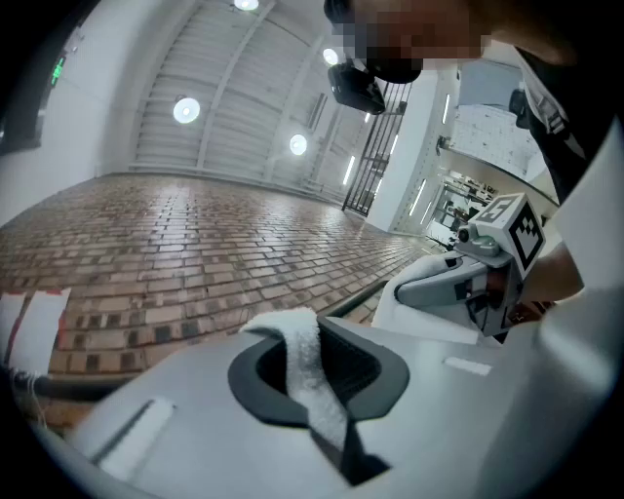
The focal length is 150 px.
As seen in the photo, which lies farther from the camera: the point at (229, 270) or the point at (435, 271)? The point at (229, 270).
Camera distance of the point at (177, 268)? 0.427 metres.
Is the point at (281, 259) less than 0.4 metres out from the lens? No.
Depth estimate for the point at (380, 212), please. 3.607 metres.
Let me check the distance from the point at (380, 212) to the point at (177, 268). 4.037 metres.
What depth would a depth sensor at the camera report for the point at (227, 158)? 3.129 metres.
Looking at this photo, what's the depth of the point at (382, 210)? 3.576 metres.
